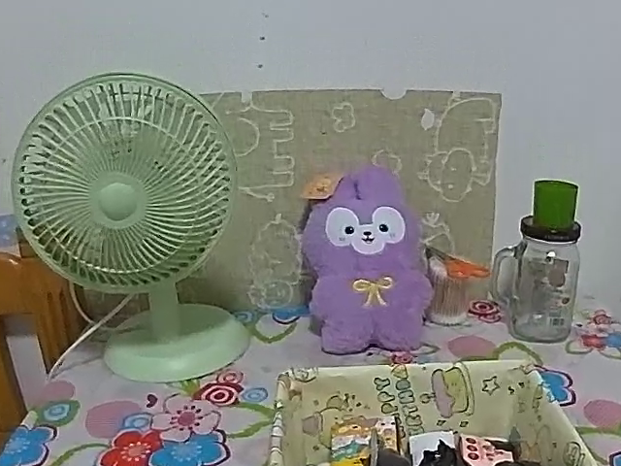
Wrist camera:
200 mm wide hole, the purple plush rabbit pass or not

yes

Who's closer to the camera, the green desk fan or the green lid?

green desk fan

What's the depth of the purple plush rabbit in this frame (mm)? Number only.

687

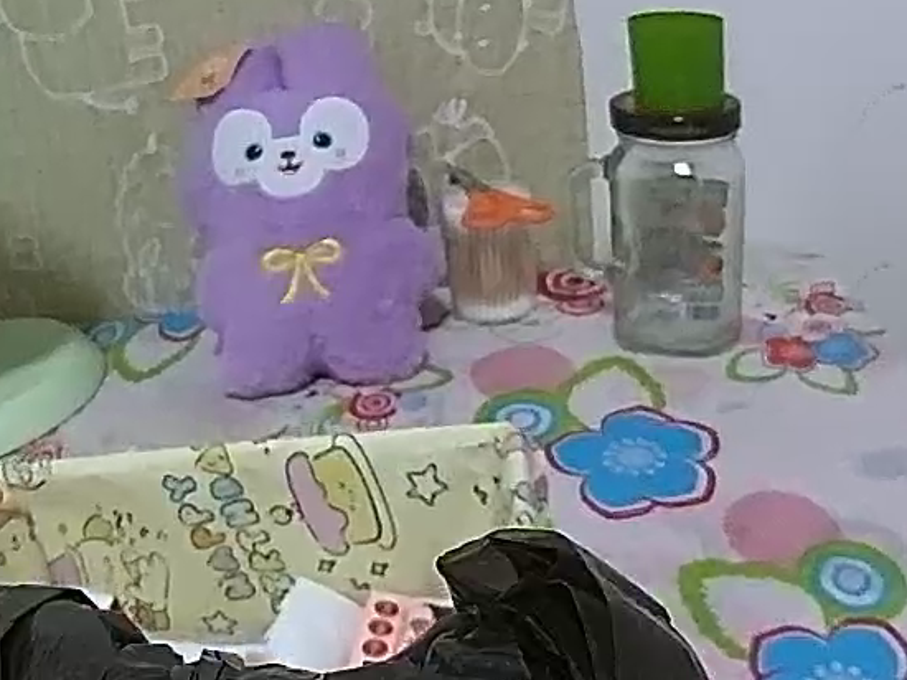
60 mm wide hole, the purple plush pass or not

no

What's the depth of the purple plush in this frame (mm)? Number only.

557

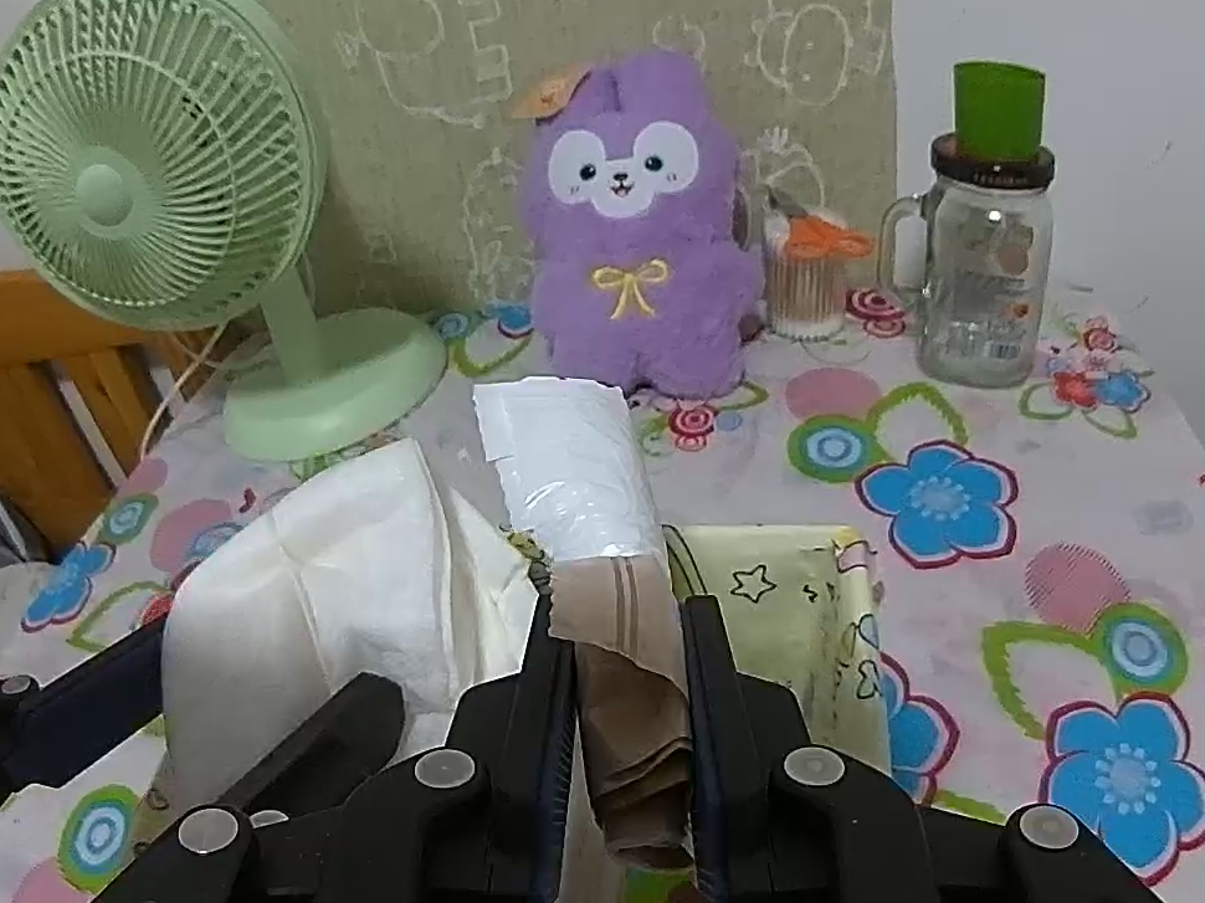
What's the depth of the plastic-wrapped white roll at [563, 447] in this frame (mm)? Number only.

135

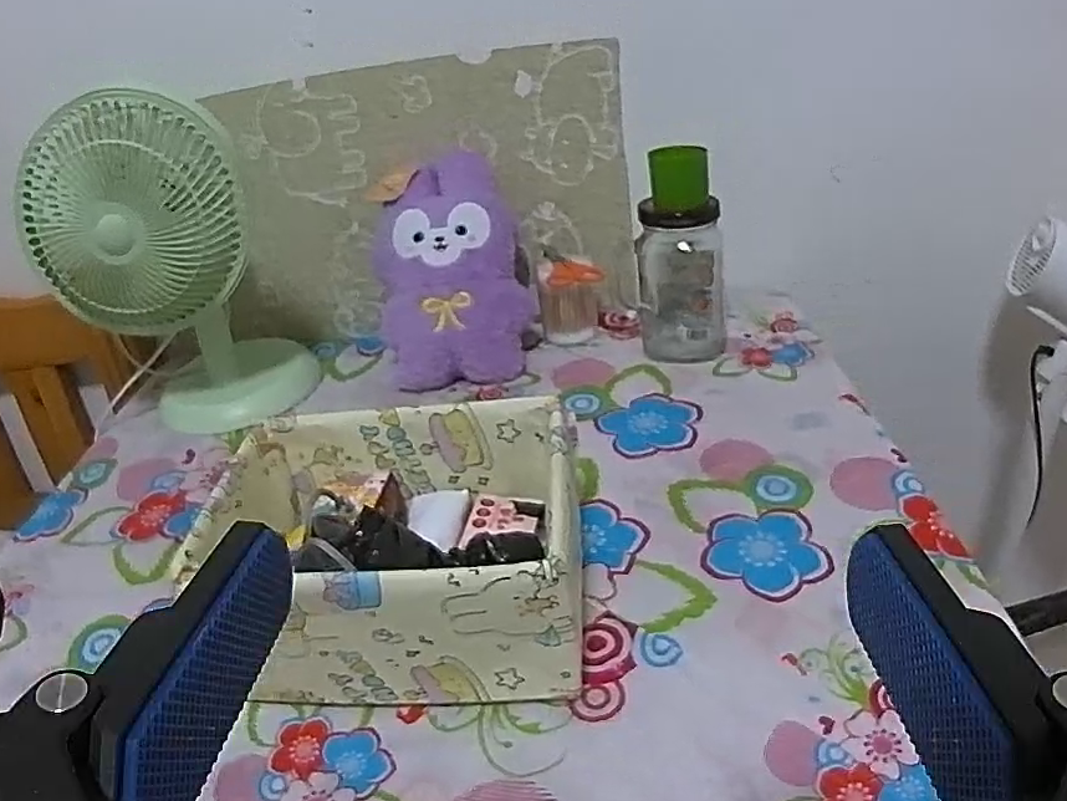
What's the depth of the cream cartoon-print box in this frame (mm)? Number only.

337

